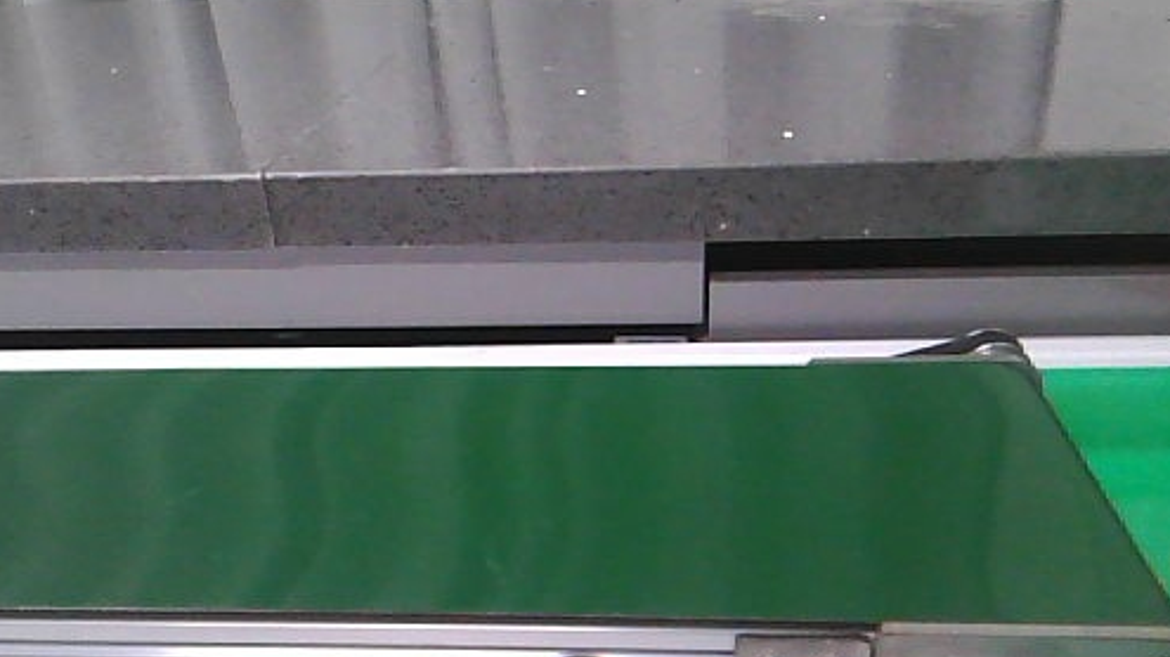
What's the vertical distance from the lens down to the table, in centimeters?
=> The camera is at 26.1cm.
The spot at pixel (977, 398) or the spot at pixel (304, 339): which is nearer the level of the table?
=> It's the spot at pixel (304, 339).
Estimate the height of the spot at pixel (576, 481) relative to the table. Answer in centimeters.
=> Its height is 7.0cm.
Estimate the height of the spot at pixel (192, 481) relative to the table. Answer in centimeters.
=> Its height is 7.0cm.
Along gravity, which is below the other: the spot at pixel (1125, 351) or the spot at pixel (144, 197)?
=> The spot at pixel (1125, 351) is lower.
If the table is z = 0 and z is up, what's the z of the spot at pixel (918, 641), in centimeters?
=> It's 7.0cm up.
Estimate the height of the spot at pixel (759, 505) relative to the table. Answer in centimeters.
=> Its height is 7.1cm.
